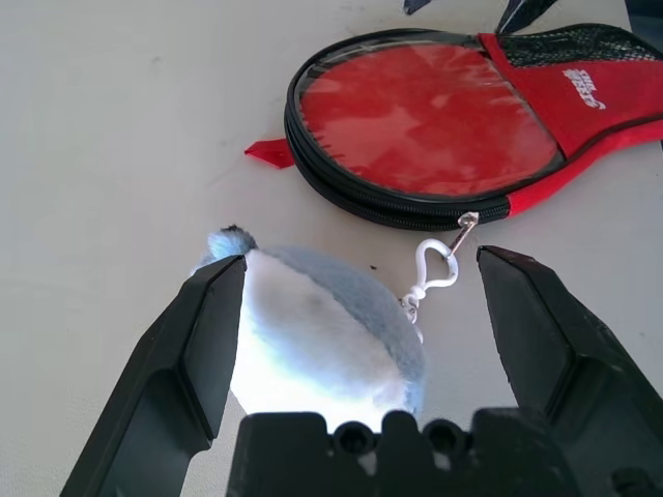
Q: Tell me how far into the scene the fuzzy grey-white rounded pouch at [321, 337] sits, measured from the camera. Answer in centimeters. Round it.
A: 14
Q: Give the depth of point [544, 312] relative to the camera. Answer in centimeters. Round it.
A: 9
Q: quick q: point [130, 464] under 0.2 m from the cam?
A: Yes.
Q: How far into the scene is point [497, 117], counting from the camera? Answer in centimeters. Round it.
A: 27
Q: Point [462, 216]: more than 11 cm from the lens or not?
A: Yes.
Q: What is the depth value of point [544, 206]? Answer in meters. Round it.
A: 0.26
